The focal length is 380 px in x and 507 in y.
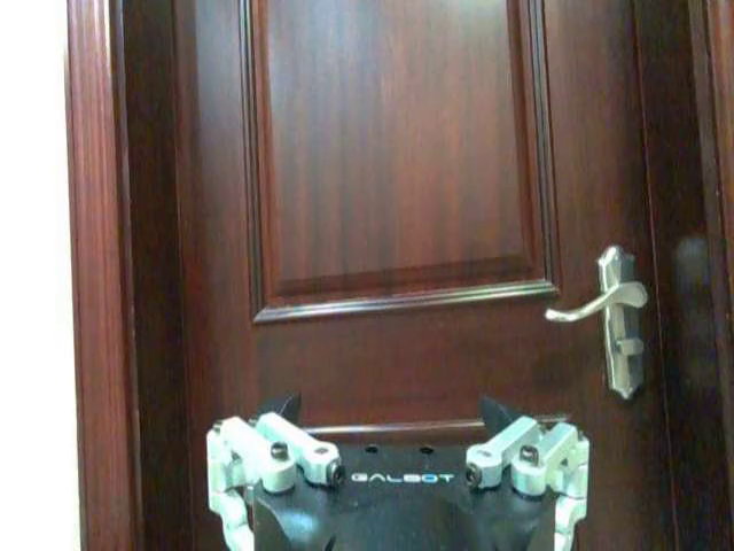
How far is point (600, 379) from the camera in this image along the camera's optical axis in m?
0.498

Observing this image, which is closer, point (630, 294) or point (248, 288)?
point (630, 294)

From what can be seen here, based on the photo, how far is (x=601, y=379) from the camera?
0.498 m

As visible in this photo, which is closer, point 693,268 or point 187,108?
point 693,268

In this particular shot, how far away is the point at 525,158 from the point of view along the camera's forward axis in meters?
0.520

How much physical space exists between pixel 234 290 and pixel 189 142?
191 mm

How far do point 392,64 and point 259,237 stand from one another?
10.96 inches

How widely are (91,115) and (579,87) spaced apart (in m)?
0.656

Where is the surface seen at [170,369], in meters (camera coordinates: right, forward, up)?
(-0.300, 0.543, -0.104)

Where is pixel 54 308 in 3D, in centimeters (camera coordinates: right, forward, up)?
(-46.1, 53.0, -3.7)

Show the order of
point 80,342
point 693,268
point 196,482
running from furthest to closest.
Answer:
point 196,482
point 80,342
point 693,268

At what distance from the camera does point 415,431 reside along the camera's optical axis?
53.6 centimetres

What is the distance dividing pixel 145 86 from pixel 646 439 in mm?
770

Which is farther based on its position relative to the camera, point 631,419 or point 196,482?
point 196,482

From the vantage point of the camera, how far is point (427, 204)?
0.541 metres

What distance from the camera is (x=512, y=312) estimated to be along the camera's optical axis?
0.519 m

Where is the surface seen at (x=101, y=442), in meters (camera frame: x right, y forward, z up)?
(-0.357, 0.480, -0.164)

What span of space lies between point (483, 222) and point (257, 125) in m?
0.360

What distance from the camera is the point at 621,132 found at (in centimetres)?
49.8

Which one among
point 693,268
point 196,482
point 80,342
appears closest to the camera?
point 693,268

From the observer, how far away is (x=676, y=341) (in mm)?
457

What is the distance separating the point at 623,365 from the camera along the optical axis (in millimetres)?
487

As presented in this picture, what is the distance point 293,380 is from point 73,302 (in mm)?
298
